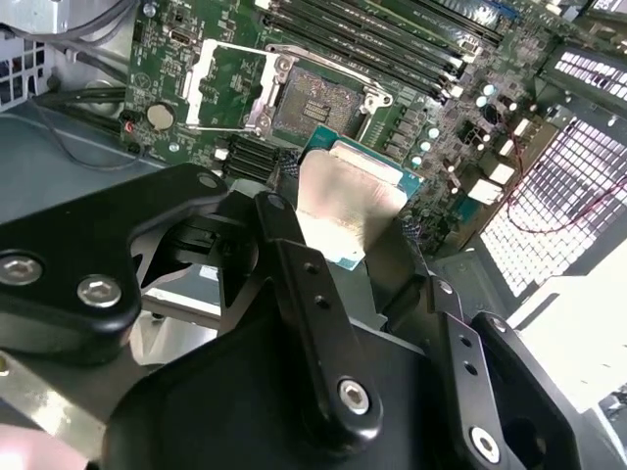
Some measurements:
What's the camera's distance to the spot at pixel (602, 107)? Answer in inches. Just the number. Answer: 9.0
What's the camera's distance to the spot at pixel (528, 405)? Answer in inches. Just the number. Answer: 3.7
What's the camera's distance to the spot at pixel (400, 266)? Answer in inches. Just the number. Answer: 5.3
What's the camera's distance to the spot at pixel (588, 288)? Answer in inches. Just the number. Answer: 8.4
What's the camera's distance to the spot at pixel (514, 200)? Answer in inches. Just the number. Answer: 11.8
